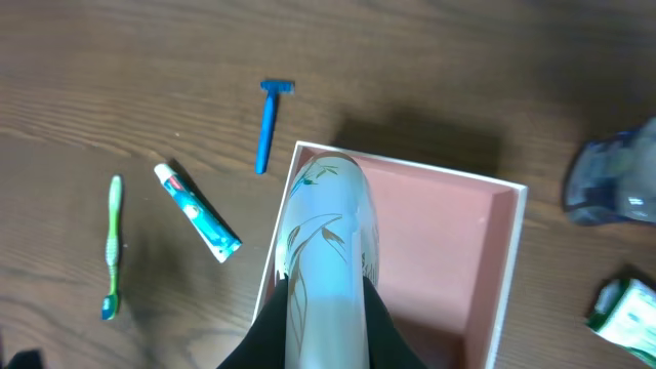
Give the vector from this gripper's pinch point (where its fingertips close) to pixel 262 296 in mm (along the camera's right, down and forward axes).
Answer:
(-55, 67, 202)

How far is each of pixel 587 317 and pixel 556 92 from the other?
0.219 meters

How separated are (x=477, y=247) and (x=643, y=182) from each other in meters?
0.146

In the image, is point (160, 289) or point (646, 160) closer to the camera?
point (646, 160)

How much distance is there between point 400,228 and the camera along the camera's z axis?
35.7cm

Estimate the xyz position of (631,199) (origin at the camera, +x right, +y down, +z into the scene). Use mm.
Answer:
(211, 11, 227)

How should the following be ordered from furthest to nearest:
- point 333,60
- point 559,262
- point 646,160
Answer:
point 333,60 → point 559,262 → point 646,160

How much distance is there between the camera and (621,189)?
237mm

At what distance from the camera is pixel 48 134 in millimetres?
491

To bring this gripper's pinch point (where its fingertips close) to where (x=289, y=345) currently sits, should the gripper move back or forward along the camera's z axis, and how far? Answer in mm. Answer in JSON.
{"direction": "back", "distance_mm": 22}

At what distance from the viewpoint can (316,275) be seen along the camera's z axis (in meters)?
0.081

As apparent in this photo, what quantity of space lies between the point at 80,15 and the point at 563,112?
0.660 m

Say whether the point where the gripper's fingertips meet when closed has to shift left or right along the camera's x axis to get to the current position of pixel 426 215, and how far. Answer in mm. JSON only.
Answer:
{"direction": "right", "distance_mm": 108}

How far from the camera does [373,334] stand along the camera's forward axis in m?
0.068

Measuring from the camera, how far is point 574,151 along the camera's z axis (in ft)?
1.064

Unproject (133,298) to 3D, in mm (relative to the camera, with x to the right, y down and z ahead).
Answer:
(-247, 150, 427)

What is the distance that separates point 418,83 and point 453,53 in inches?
1.91

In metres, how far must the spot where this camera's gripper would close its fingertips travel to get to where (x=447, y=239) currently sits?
0.281

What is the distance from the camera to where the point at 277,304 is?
0.076 meters

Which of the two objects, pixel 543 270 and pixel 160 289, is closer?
pixel 543 270

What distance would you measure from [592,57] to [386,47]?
206 millimetres

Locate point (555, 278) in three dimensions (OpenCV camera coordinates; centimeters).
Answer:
(22.2, 9.2, 31.7)

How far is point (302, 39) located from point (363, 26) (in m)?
0.075

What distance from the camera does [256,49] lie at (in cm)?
42.1

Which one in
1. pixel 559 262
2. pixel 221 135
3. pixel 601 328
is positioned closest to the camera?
pixel 601 328

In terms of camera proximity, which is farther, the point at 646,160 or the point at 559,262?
the point at 559,262

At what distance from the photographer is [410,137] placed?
1.195ft
